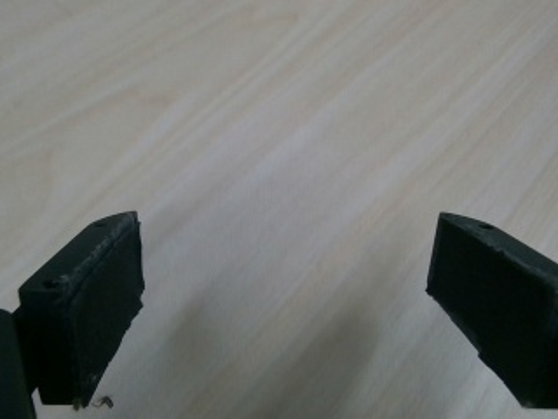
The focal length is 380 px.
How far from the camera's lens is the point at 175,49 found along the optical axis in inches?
7.02

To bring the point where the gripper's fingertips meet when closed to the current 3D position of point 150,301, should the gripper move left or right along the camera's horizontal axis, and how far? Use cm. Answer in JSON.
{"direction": "left", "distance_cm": 4.5}

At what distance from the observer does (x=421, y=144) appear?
0.16 metres

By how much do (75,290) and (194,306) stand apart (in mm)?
65

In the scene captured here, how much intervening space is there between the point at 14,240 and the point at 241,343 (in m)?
0.09

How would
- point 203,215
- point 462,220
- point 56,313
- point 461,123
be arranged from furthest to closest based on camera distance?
point 461,123 > point 203,215 > point 462,220 > point 56,313

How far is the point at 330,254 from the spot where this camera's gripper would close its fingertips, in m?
0.03

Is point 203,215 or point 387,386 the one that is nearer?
point 387,386

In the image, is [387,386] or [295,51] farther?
[295,51]

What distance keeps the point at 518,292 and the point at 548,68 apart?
0.508ft

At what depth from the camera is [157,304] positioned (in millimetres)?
125

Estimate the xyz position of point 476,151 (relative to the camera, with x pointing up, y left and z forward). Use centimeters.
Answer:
(2.4, -8.0, 15.8)

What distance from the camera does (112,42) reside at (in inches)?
7.06

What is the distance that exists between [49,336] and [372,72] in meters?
0.16

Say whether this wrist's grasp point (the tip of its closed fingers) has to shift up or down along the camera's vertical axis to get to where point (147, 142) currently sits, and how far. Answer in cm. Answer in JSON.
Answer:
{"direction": "up", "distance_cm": 3.5}

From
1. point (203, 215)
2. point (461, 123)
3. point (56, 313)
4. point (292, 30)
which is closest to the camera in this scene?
point (56, 313)

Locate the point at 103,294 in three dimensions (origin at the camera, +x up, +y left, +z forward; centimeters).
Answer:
(-1.7, 3.5, 7.4)

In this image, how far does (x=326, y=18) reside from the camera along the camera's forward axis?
192mm

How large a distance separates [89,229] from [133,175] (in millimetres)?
68

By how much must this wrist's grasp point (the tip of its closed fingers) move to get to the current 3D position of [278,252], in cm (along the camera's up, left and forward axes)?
(-0.8, 0.2, 2.1)

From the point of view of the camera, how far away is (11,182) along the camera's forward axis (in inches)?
5.63

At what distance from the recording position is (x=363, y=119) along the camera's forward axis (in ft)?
0.54

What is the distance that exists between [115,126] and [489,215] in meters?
0.15

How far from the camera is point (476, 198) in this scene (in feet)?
0.49

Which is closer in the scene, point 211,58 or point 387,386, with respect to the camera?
point 387,386

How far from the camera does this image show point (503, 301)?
0.255 feet

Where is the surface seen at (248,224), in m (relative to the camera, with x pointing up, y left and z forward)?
(-0.005, 0.012, 0.140)
